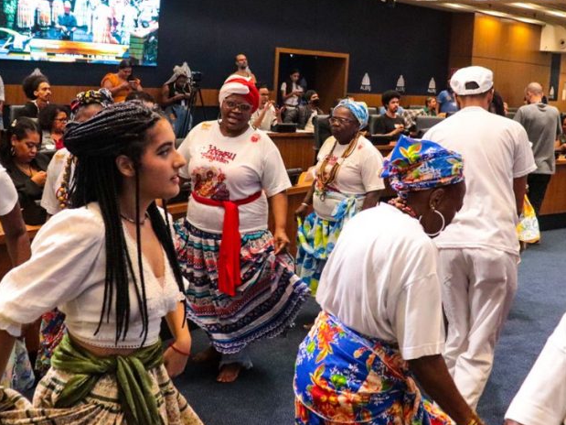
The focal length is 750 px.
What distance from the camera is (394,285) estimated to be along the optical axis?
1.81m

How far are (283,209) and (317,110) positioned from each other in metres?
8.36

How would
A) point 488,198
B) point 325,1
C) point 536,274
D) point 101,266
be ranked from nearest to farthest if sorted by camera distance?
point 101,266 < point 488,198 < point 536,274 < point 325,1

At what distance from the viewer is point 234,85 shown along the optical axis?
352 cm

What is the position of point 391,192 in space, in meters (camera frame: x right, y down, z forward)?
(0.65, -0.12, 4.42)

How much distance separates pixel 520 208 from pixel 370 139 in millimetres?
5813

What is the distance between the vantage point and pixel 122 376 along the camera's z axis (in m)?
1.61

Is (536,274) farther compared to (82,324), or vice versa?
(536,274)

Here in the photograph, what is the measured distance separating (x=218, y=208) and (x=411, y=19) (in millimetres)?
14529

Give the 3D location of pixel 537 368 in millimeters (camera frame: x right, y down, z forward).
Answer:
(536, 329, 1561)

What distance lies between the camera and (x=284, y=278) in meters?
3.79

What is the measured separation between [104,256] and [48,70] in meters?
10.5

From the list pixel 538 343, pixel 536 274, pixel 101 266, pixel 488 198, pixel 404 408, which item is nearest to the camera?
pixel 101 266

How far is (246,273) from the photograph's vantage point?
367cm

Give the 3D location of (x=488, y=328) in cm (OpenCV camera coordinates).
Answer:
(89, 50, 321)

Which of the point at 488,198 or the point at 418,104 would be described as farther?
the point at 418,104

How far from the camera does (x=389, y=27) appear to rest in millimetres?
16573

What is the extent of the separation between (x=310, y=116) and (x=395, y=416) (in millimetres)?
9680

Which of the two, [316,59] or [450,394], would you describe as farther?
[316,59]

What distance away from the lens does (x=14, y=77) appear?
1112 cm

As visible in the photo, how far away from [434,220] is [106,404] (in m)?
0.96

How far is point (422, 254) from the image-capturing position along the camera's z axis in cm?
181

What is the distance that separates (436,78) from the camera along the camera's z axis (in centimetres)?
1792
